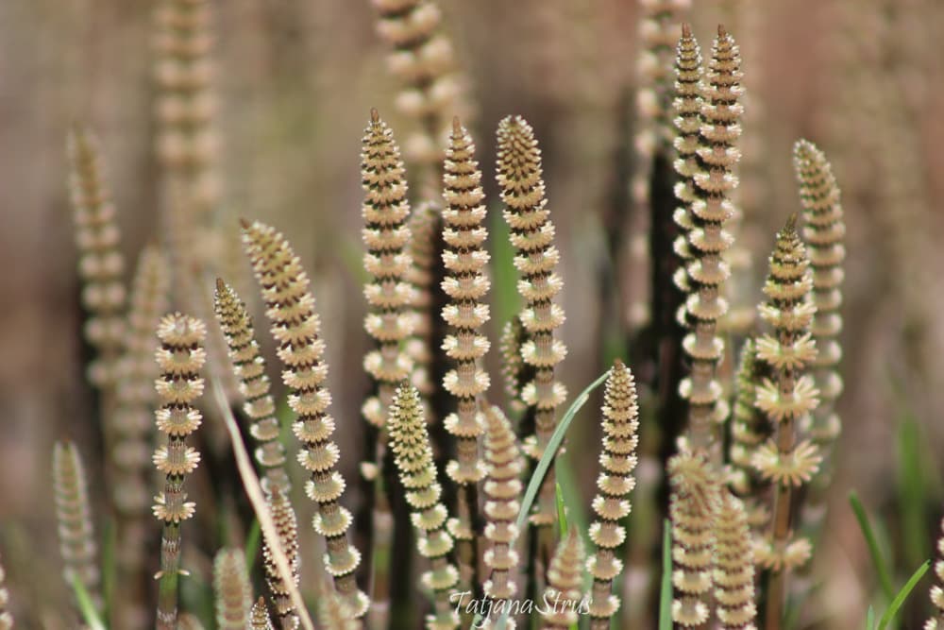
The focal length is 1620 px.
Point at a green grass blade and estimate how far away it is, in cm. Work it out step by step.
Pixel: (872, 545)
Opposite edges: (851, 491), (891, 598)
Size in the image = sqrt((891 - 851)^2 + (598 - 491)^2) = 114 px
Physical size: about 2.3 cm
Distance = focal length * physical size / size in the image = 1620 * 2.3 / 114 = 32.7 cm
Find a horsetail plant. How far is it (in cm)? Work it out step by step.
Pixel: (383, 321)
Opposite edges: (376, 110), (383, 623)
Size in the image = sqrt((383 - 376)^2 + (623 - 110)^2) = 513 px
Physical size: about 9.6 cm
Distance = focal length * physical size / size in the image = 1620 * 9.6 / 513 = 30.3 cm
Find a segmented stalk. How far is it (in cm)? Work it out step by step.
Pixel: (464, 333)
Opposite edges: (457, 118), (468, 583)
Size in the image = sqrt((468 - 457)^2 + (583 - 118)^2) = 465 px
Physical size: about 8.2 cm
Distance = focal length * physical size / size in the image = 1620 * 8.2 / 465 = 28.6 cm
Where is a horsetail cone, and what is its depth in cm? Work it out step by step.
Pixel: (532, 286)
Opposite edges: (518, 116), (552, 521)
Size in the image = sqrt((552 - 518)^2 + (521 - 116)^2) = 406 px
Physical size: about 7.1 cm
Distance = focal length * physical size / size in the image = 1620 * 7.1 / 406 = 28.3 cm
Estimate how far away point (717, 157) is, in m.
0.287
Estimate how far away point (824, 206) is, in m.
0.311
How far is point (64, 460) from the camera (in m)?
0.328
